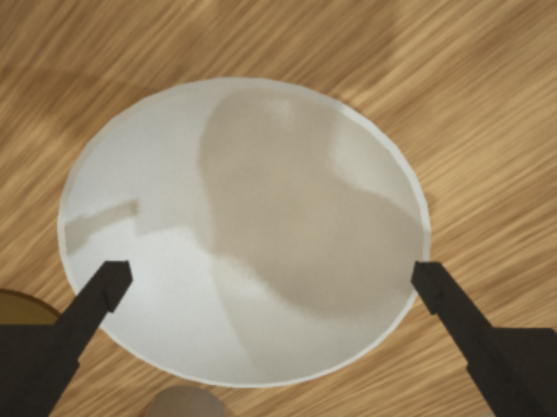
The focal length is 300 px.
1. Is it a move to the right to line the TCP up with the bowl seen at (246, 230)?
No.
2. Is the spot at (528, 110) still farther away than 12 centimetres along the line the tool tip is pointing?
No.
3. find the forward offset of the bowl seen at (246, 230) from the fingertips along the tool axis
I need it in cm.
Approximately 6.6 centimetres.
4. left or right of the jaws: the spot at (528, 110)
Right.
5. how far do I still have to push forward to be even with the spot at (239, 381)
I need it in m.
Approximately 0.023 metres.
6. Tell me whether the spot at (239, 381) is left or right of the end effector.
Left.
